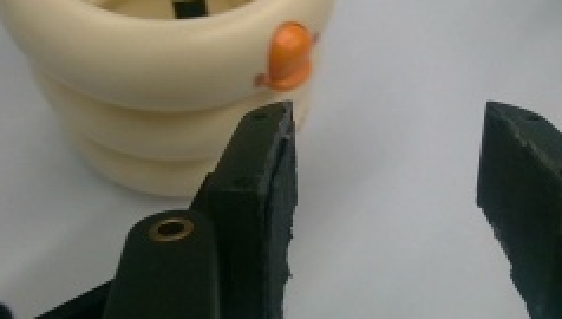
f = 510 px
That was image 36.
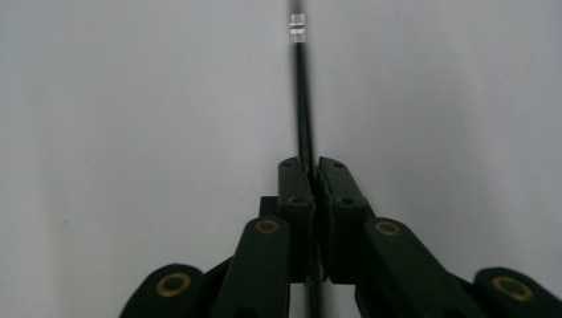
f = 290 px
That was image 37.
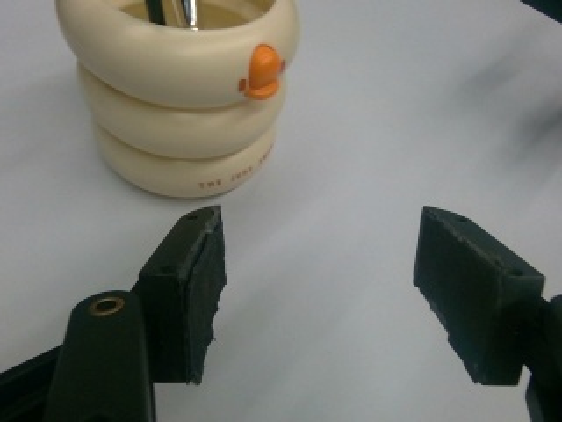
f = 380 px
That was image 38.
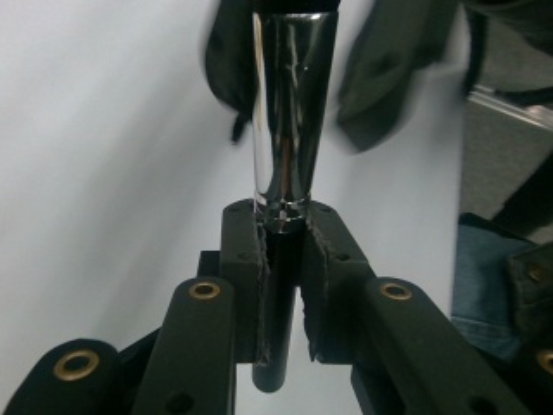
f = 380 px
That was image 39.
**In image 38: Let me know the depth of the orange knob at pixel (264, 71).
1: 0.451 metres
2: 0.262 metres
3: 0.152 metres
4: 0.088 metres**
3: 0.152 metres

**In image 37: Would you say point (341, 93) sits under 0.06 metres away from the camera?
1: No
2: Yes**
1: No

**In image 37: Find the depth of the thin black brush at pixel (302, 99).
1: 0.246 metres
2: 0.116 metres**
2: 0.116 metres

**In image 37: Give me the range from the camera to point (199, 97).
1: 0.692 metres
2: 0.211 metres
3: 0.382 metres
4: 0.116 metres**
4: 0.116 metres

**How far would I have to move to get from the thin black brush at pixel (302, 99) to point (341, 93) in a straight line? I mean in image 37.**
0.016 metres.

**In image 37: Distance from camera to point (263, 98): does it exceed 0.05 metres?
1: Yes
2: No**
1: Yes

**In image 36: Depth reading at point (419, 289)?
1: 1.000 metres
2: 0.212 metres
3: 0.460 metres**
2: 0.212 metres

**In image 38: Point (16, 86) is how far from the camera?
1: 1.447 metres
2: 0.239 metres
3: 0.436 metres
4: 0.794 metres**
2: 0.239 metres

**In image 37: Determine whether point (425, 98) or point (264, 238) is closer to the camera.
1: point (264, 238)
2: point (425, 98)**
1: point (264, 238)

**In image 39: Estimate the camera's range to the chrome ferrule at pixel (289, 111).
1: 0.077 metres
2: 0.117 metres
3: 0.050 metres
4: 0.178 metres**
1: 0.077 metres

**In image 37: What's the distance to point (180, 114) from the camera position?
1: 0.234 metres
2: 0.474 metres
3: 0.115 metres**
3: 0.115 metres

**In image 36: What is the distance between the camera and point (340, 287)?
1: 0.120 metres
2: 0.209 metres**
2: 0.209 metres

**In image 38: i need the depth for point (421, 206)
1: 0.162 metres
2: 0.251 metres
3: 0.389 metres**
2: 0.251 metres

